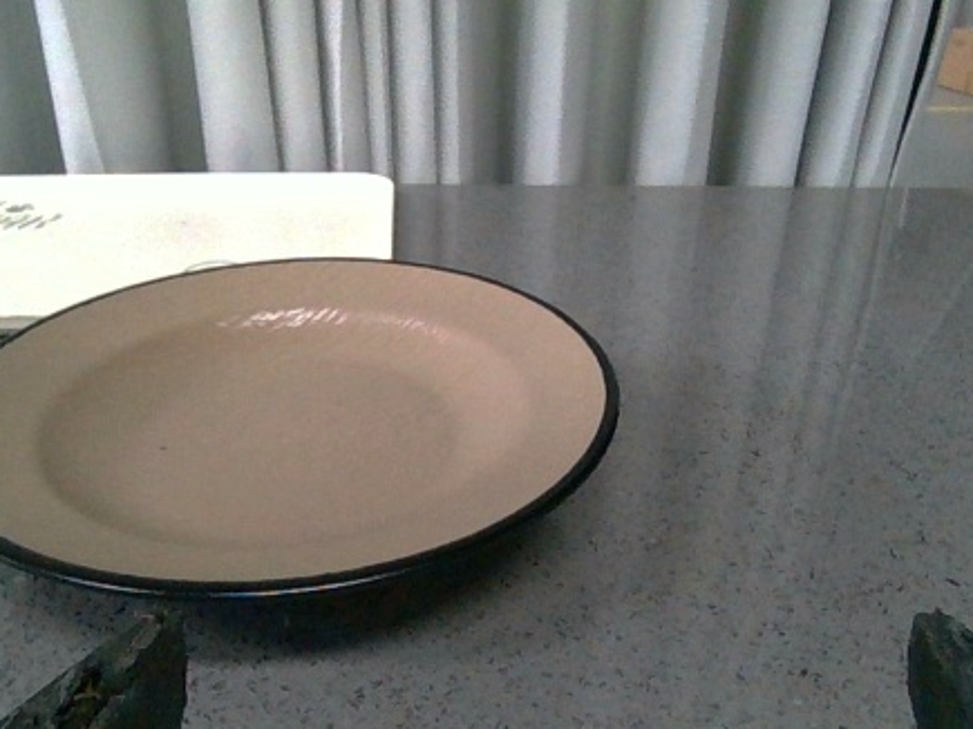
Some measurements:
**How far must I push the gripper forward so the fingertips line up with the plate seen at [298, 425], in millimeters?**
220

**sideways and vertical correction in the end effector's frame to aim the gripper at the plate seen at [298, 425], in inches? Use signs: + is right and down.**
[-2.7, 3.8]

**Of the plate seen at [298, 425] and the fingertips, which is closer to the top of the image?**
the plate seen at [298, 425]

